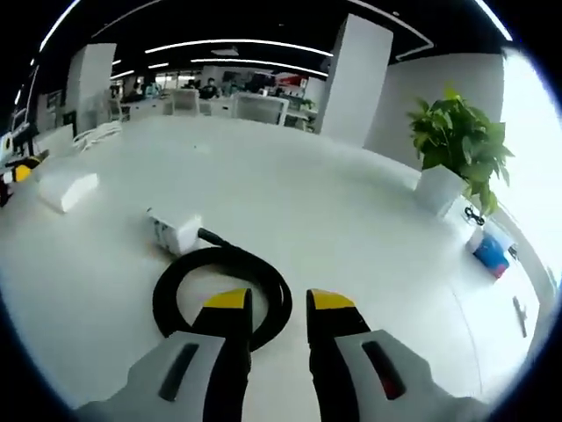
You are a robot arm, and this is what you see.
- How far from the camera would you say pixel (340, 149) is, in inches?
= 27.3
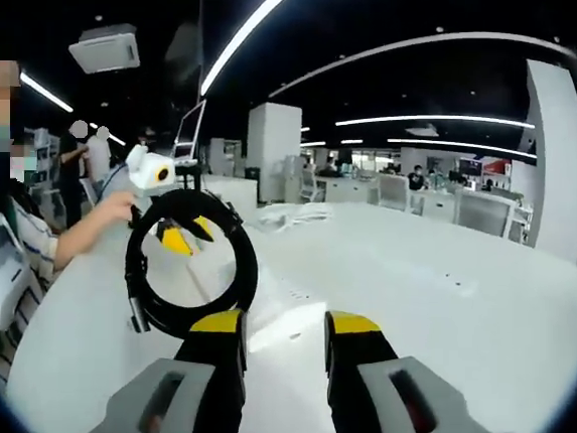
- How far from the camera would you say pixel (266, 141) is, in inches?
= 178.2
